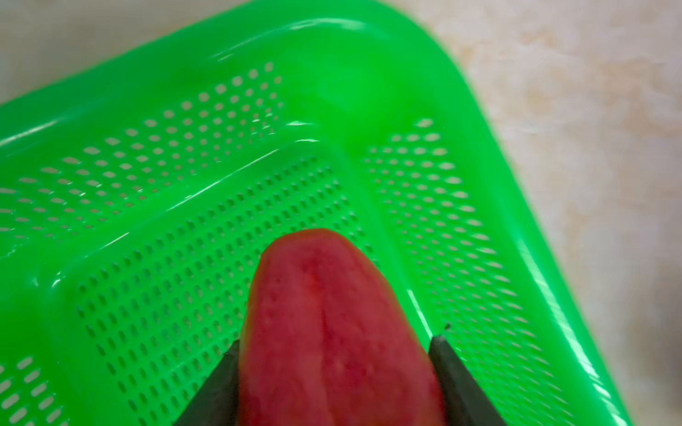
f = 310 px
sensor-to-point (451, 94) distance: 13.3 centimetres
sensor-to-point (376, 291) distance: 9.0 centimetres
sensor-to-point (250, 123) distance: 16.5 centimetres
sensor-to-point (19, 68) distance: 16.8 centimetres
sensor-to-point (490, 18) distance: 24.3 centimetres
sensor-to-point (50, 256) distance: 16.2 centimetres
point (129, 398) camera range: 18.6 centimetres
measured distance point (490, 18) to point (451, 94): 16.7 centimetres
